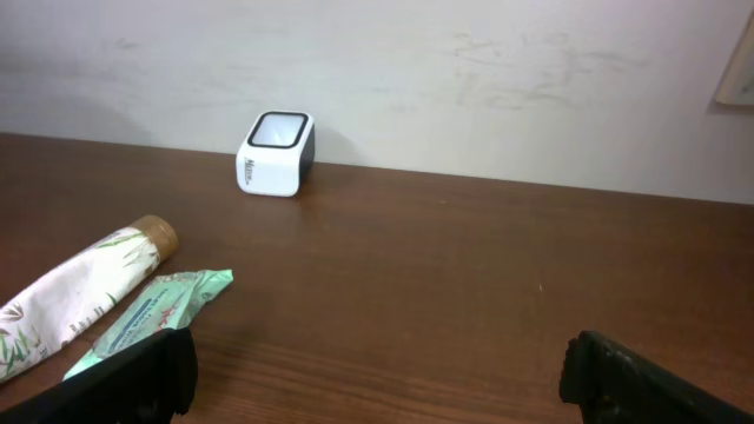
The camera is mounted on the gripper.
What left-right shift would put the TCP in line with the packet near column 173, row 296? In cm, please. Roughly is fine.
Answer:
16 cm left
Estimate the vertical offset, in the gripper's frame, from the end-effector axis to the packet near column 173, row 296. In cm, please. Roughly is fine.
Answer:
12 cm down
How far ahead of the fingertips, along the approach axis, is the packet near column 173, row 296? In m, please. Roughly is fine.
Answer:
Roughly 0.17 m
